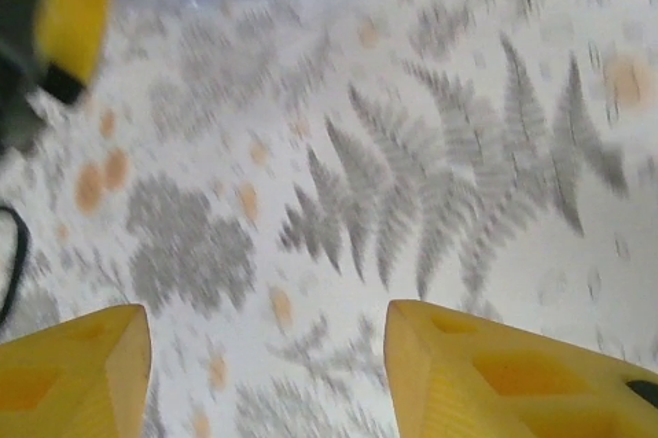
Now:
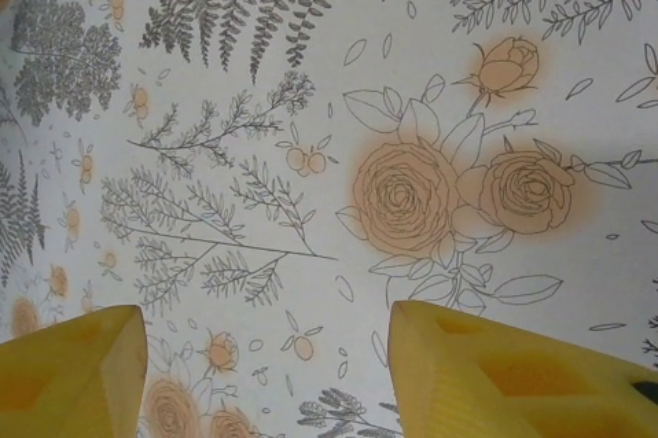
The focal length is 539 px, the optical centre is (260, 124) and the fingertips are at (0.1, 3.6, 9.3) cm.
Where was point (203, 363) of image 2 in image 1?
out of view
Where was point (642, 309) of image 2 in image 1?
out of view
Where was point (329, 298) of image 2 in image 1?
out of view
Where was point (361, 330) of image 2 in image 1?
out of view
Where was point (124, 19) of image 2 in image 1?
[257, 217]
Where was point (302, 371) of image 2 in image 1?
out of view
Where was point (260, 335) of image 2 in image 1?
out of view
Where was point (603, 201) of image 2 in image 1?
out of view
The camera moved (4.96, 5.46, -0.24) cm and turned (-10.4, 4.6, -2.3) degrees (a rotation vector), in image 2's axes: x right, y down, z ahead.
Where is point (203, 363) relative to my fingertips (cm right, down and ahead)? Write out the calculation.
Same point in image 1: out of view, so can't triangulate
Estimated depth ≈ 25.5 cm
Right of the camera = (x - centre x) * depth / focal length = (203 - 260) * 25.5 / 539 = -2.7 cm
Down from the camera = (y - centre y) * depth / focal length = (363 - 124) * 25.5 / 539 = 11.3 cm
From the fingertips = (right, down, depth) - fingertips = (-2.7, 11.3, 25.5) - (0.1, 3.6, 9.3) = (-2.8, 7.7, 16.2) cm
Would the fingertips close on that exact spot? no
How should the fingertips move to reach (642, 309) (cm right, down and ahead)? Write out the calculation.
Same point in image 1: out of view, so can't triangulate
Estimated depth ≈ 14.8 cm
Right of the camera ≈ 10.6 cm
Down from the camera ≈ 5.2 cm
From the fingertips = (right, down, depth) - fingertips = (10.6, 5.2, 14.8) - (0.1, 3.6, 9.3) = (10.5, 1.6, 5.5) cm
Would the fingertips close on that exact spot? no
